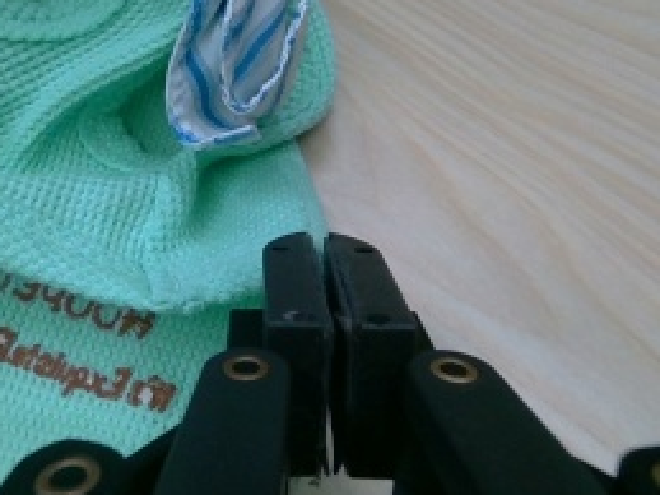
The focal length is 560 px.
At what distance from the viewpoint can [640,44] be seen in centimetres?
19.7

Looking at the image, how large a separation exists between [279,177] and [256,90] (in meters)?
0.03

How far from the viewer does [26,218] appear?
11.9cm

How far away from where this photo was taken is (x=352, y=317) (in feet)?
0.25

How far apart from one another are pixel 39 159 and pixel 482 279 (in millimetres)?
128

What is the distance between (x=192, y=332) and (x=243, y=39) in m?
0.07

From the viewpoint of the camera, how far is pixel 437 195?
0.525 feet

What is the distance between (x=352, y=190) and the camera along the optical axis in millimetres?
159

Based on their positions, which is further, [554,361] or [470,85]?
[470,85]

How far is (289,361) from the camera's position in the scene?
7.4 centimetres

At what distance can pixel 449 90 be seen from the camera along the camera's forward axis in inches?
7.12

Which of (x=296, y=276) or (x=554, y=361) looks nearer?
(x=296, y=276)

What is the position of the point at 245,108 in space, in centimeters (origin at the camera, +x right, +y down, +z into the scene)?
(-2.1, -3.5, 13.7)

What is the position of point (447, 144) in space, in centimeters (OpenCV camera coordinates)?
(3.4, -3.1, 16.9)

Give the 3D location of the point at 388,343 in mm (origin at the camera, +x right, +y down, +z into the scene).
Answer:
(7, 12, 74)

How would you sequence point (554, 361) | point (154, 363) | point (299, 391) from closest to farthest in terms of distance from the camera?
1. point (299, 391)
2. point (154, 363)
3. point (554, 361)

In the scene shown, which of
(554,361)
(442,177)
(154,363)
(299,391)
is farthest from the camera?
(442,177)

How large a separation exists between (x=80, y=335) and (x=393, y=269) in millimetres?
79

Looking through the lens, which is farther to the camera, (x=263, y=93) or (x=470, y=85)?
(x=470, y=85)

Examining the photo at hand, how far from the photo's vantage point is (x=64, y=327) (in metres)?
0.12

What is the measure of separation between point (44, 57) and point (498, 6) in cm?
15.6

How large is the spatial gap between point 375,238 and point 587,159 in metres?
0.07

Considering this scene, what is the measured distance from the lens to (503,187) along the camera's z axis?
0.534 feet
